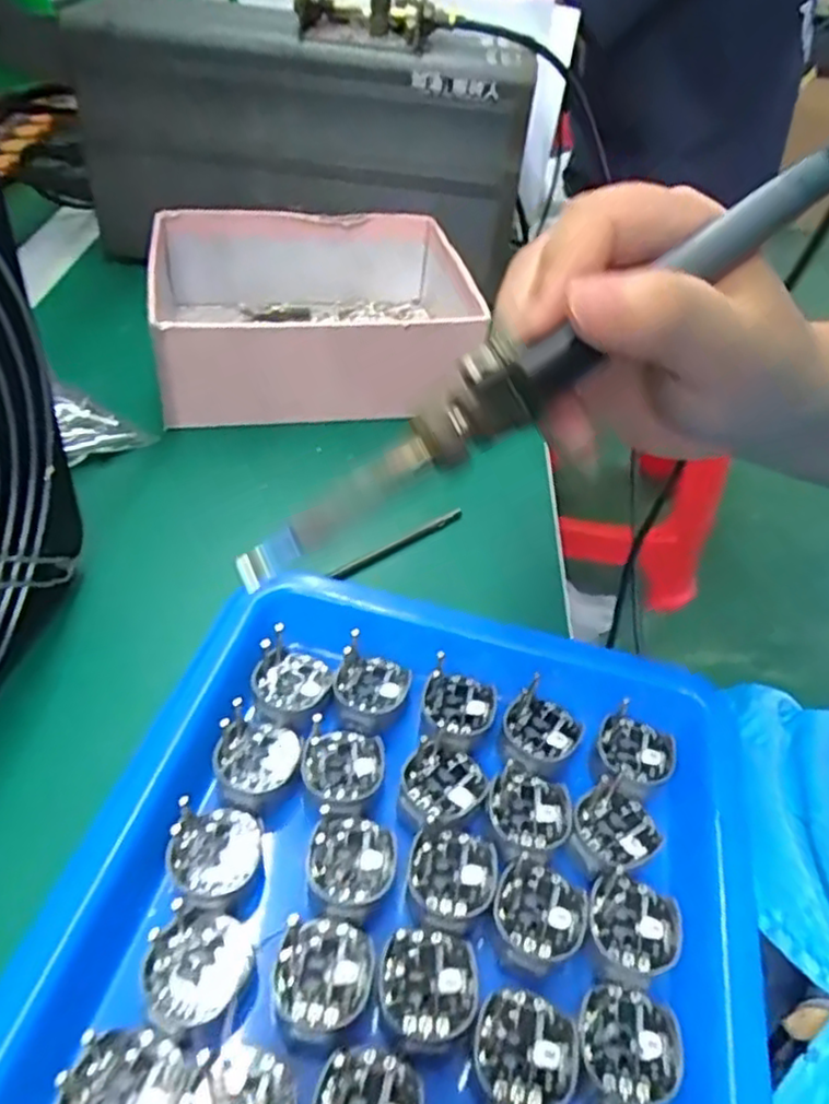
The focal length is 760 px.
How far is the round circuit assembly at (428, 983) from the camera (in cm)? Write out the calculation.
Endpoints: (428, 929), (428, 1054)
True size ≈ 3.2 cm
Size in pixels = 1054 − 929 = 125 px
Depth = focal length × true size / size in pixels = 760 × 3.2 / 125 = 19.5 cm
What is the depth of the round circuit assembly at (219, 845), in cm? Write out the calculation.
Endpoints: (215, 809), (215, 906)
True size ≈ 2.7 cm
Size in pixels = 906 − 809 = 97 px
Depth = focal length × true size / size in pixels = 760 × 2.7 / 97 = 21.2 cm
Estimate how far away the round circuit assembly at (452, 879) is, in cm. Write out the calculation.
Endpoints: (453, 828), (453, 931)
True size ≈ 2.9 cm
Size in pixels = 931 − 828 = 103 px
Depth = focal length × true size / size in pixels = 760 × 2.9 / 103 = 21.4 cm
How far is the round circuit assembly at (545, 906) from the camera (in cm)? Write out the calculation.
Endpoints: (534, 859), (534, 967)
True size ≈ 3.0 cm
Size in pixels = 967 − 859 = 108 px
Depth = focal length × true size / size in pixels = 760 × 3.0 / 108 = 21.1 cm
